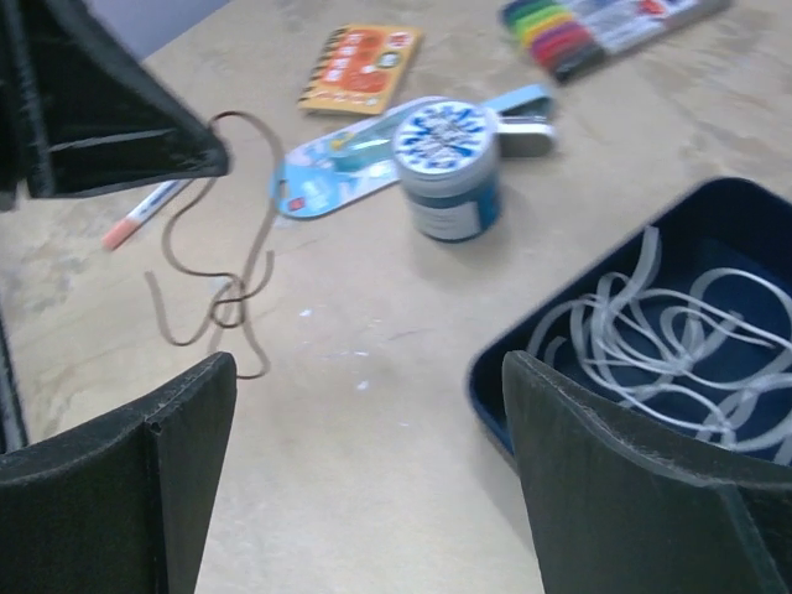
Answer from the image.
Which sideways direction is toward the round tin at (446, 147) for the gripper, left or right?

right

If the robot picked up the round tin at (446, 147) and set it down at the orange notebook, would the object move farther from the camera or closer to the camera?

farther

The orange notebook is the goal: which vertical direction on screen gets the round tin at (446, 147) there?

up

